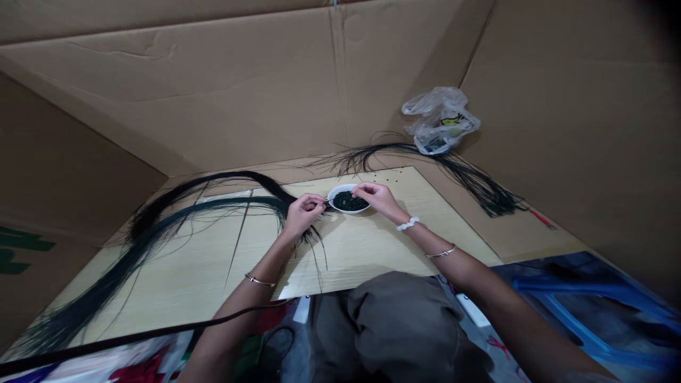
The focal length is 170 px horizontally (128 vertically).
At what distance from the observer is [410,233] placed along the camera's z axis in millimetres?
326

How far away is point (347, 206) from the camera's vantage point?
0.45 metres

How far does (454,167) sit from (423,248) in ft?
1.30

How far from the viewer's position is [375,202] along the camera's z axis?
336mm

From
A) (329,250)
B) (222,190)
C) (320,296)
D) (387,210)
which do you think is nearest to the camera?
(387,210)

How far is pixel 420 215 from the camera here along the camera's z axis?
0.41 m

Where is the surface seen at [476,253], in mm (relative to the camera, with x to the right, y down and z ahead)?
(275, 162, 333)

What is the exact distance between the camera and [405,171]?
1.806 ft

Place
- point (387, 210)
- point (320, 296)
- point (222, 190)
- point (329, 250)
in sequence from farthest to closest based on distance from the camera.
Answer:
point (222, 190), point (320, 296), point (329, 250), point (387, 210)

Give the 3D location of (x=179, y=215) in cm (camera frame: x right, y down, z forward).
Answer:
(-47.0, 8.9, 49.1)

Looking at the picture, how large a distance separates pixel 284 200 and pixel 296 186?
0.07m

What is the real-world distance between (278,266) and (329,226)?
6.10 inches

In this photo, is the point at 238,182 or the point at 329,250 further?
the point at 238,182

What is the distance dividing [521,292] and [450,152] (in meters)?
0.97

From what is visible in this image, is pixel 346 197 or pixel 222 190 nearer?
pixel 346 197

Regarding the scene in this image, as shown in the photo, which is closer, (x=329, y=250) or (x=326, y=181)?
(x=329, y=250)

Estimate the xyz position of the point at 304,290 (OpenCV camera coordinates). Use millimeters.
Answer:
(-65, 245, 314)

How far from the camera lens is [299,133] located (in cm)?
56.8

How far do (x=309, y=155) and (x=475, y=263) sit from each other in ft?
2.03

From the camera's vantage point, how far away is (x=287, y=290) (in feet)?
1.04

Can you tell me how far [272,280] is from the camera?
30.3 cm

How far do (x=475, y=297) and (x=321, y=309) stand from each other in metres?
0.33

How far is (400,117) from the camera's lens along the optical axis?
0.58 metres
